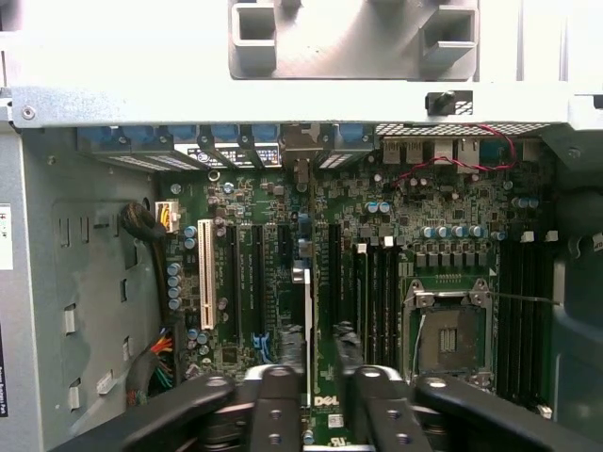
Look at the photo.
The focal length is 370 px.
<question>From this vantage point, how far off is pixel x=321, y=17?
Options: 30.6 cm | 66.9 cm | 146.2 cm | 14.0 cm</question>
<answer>30.6 cm</answer>
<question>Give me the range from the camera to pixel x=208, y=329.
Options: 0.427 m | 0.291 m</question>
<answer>0.291 m</answer>
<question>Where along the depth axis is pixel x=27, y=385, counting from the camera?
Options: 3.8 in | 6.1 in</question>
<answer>6.1 in</answer>
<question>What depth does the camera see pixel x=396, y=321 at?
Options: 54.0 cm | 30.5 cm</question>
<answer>30.5 cm</answer>
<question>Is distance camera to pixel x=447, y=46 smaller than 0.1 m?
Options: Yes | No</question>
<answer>No</answer>
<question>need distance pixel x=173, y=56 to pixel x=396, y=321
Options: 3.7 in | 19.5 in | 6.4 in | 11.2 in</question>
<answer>11.2 in</answer>
